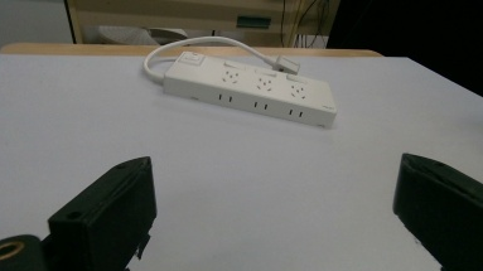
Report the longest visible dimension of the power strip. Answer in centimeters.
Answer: It's about 21.1 centimeters long.
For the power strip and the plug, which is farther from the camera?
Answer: It would be the plug.
